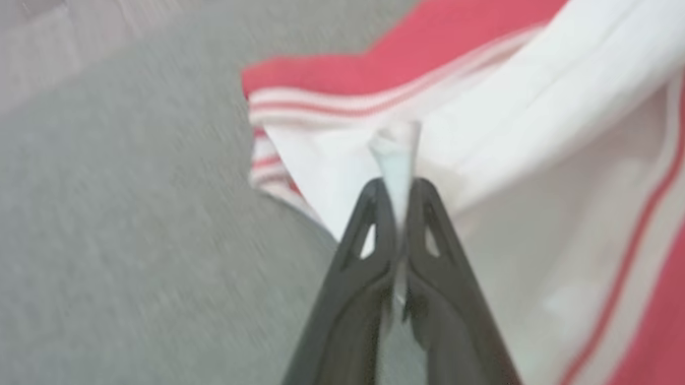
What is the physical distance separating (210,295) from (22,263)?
0.088 metres

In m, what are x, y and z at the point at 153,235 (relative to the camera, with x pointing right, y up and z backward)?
(-0.071, -0.016, -0.197)

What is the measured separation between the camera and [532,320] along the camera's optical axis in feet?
0.432

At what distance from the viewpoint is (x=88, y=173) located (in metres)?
0.227

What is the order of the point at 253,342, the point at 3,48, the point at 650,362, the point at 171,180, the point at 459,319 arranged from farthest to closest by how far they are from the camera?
the point at 3,48 → the point at 171,180 → the point at 253,342 → the point at 650,362 → the point at 459,319

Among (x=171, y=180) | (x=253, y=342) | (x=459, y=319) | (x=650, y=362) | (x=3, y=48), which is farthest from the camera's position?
(x=3, y=48)

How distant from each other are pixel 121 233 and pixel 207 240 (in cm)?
3.9

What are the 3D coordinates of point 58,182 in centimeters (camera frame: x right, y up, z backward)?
(-12.4, 0.5, -23.0)

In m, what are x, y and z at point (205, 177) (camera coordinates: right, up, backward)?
(-0.054, 0.006, -0.205)

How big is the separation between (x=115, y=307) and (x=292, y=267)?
0.066 metres

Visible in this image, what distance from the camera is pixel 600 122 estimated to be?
0.129 meters

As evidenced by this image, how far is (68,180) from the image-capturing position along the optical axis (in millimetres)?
229

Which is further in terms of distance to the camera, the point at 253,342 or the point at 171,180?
the point at 171,180

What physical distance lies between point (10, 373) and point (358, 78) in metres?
0.158

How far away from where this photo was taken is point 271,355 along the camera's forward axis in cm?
16.1

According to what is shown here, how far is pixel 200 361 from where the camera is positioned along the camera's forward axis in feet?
0.546

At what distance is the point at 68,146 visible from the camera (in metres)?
0.242

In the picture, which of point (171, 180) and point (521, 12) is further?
point (171, 180)

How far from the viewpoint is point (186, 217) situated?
0.646 feet

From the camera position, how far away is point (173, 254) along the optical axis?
0.190m

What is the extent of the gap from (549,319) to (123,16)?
0.973m

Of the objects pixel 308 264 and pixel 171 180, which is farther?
pixel 171 180

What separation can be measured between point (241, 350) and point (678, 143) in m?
0.152
